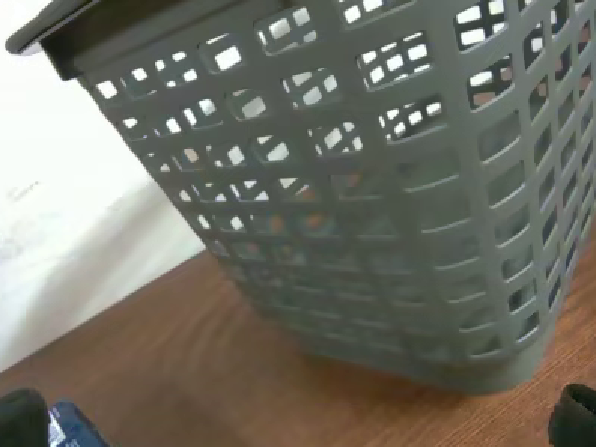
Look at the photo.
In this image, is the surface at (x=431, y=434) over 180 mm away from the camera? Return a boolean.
true
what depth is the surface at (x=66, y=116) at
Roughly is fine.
544 mm
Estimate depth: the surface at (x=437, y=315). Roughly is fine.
247 mm
